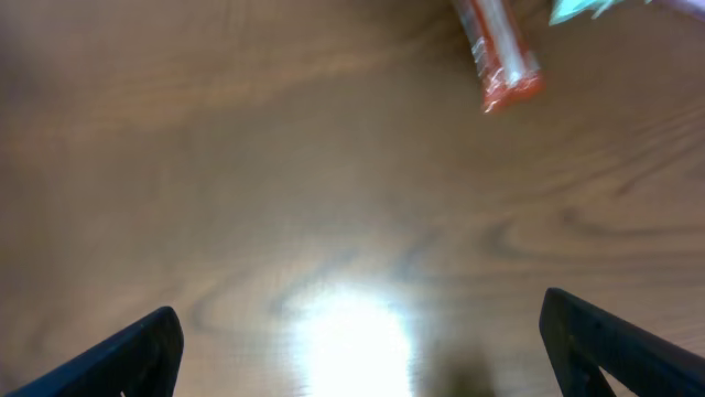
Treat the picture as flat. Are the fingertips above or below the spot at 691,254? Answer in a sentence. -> The fingertips appear below the spot at 691,254 in the picture.
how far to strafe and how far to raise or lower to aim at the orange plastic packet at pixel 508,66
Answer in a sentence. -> Move 131mm right and 47mm up.
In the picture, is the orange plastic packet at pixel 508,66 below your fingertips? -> No.
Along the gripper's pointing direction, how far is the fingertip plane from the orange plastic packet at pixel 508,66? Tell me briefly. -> Approximately 243mm.
